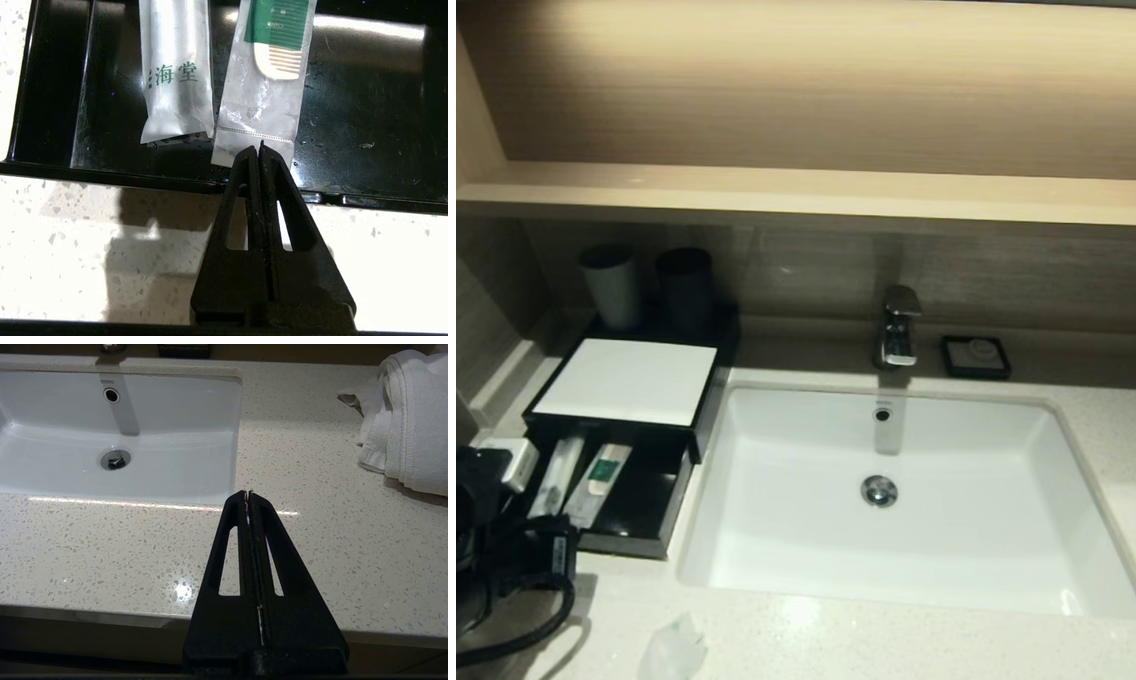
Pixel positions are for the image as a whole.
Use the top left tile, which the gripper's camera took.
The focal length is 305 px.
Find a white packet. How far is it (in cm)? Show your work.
Pixel: (177, 74)
Endpoints: (142, 72), (210, 71)
Apparent size = sqrt((210 - 142)**2 + (72 - 71)**2) = 68 px
True size ~ 3.3 cm
Depth = focal length * true size / apparent size = 305 * 3.3 / 68 = 14.8 cm
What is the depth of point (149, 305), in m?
0.150
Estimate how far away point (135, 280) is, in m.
0.151
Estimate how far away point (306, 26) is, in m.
0.155
